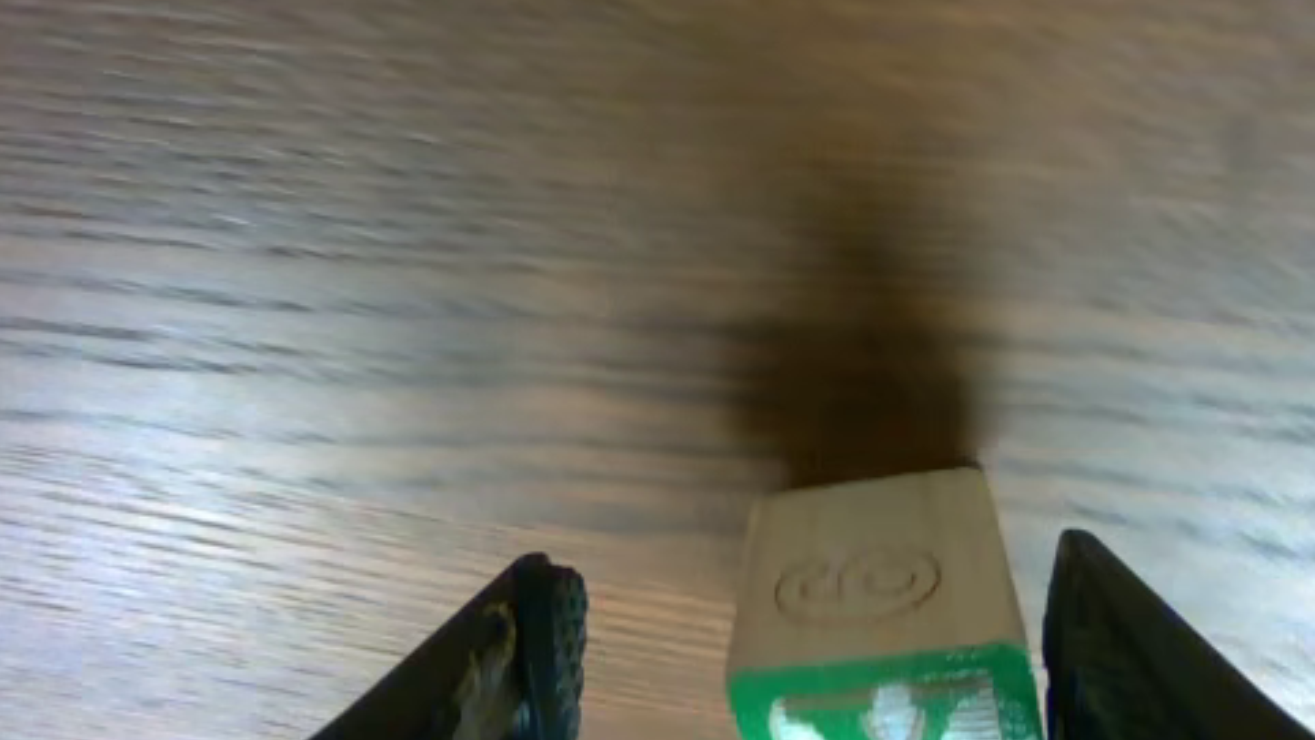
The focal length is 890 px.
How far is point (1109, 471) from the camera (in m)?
0.11
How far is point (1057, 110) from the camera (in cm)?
9.4
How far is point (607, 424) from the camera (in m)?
0.11
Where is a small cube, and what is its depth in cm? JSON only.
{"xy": [879, 678], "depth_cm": 8.2}
